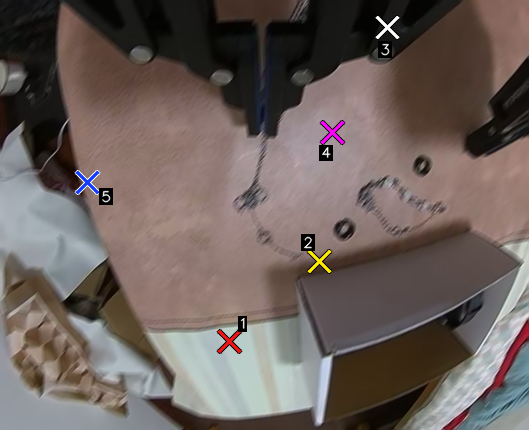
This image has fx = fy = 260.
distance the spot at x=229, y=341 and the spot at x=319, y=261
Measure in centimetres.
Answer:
10.6 cm
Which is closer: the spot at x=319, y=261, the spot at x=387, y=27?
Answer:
the spot at x=387, y=27
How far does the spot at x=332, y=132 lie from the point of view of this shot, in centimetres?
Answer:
14.4 cm
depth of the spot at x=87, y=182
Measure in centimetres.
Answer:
13.8 cm
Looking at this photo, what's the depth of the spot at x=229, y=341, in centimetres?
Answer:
20.4 cm
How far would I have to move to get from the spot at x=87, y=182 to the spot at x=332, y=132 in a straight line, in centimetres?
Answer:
15.8 cm
